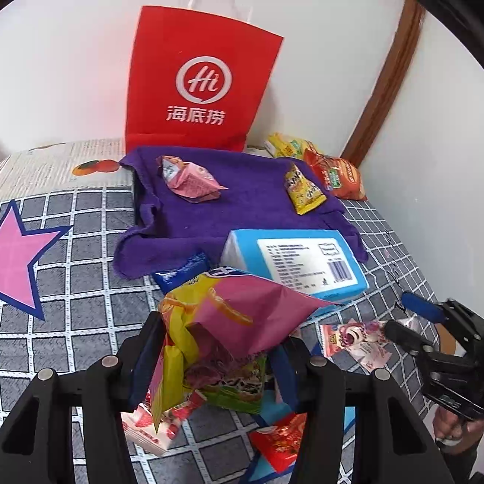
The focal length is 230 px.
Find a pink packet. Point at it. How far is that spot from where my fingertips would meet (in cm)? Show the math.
Where the fingertips would meet: at (212, 317), depth ≈ 13.1 cm
Pink packet: at (191, 179), depth ≈ 27.2 cm
Forward = object depth − fingertip depth = 27.2 − 13.1 = 14.1 cm
Right of the fingertips ≈ -2.6 cm
Down from the fingertips ≈ -13.3 cm
Distance = √(forward² + right² + down²) = √(14.1² + (-2.6)² + (-13.3)²) = 19.6 cm
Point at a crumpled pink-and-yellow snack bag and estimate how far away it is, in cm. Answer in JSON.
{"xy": [236, 317], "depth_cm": 8.9}
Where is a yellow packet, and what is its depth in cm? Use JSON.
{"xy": [303, 190], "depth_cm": 34.9}
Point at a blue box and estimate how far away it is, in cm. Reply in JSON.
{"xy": [295, 264], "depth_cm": 20.7}
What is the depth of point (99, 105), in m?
0.332
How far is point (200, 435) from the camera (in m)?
0.144
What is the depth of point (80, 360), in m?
0.159
